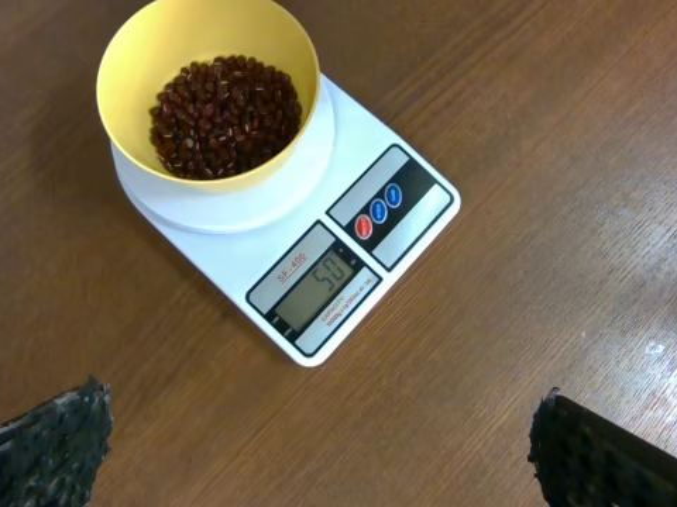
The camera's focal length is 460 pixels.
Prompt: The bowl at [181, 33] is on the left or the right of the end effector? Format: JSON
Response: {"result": "left"}

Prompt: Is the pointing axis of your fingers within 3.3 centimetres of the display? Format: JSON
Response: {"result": false}

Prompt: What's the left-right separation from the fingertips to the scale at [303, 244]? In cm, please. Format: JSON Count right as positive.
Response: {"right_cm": -1.5}

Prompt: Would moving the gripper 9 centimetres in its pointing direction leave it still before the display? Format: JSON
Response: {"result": true}

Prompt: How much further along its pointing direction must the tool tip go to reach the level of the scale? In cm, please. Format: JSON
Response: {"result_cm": 19.1}

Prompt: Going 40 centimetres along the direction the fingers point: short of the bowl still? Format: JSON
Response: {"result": false}

